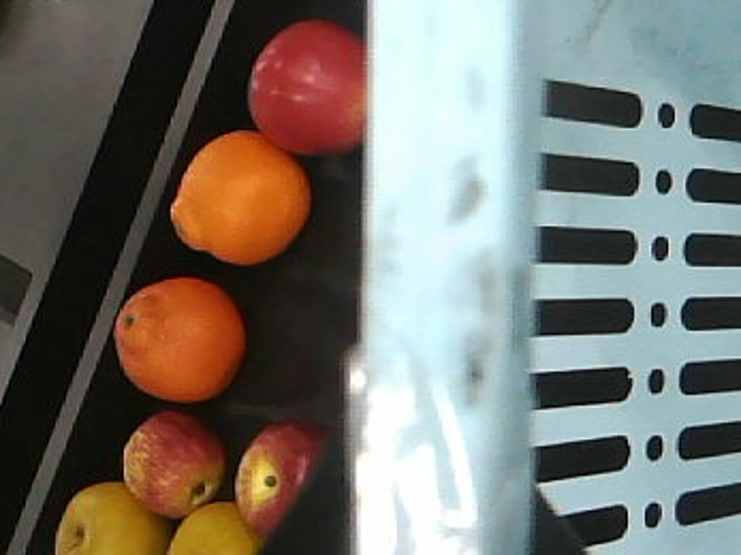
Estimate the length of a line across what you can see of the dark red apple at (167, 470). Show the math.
Actual span ≈ 6.5 cm
Opposite edges: (141, 502), (205, 427)
Span in pixels = √((205 − 141)² + (502 − 427)²) = 99 px
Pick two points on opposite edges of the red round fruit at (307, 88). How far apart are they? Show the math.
Actual span ≈ 8.9 cm
Opposite edges: (307, 20), (307, 154)
Span in pixels = 154 − 20 = 134 px
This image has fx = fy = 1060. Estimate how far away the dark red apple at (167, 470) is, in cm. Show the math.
Depth = focal length × actual span ÷ span in pixels = 1060 × 6.5 ÷ 99 = 69.6 cm
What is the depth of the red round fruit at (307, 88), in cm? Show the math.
Depth = focal length × actual span ÷ span in pixels = 1060 × 8.9 ÷ 134 = 70.4 cm
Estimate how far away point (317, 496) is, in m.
0.09
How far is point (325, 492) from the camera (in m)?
0.09
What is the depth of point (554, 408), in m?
0.29
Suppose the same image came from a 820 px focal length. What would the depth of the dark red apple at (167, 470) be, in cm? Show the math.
Depth = focal length × actual span ÷ span in pixels = 820 × 6.5 ÷ 99 = 53.8 cm
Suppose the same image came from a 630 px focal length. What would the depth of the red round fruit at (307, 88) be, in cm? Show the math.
Depth = focal length × actual span ÷ span in pixels = 630 × 8.9 ÷ 134 = 41.8 cm
